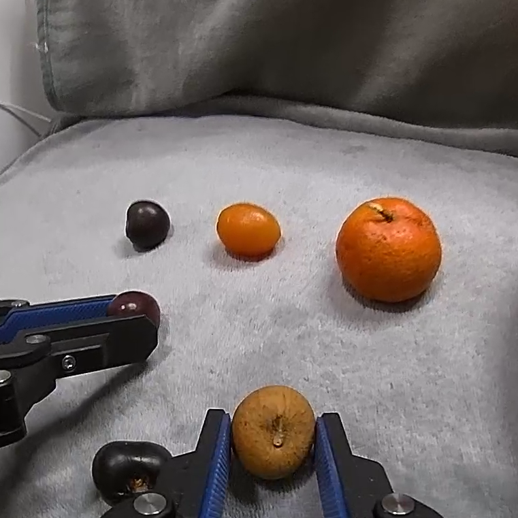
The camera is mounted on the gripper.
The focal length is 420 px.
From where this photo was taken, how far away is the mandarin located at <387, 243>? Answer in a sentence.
The mandarin located at <387, 243> has a depth from the camera of 5.6 inches.
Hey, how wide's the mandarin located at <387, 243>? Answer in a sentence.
To grasp the mandarin located at <387, 243>, the gripper must open about 1.6 inches.
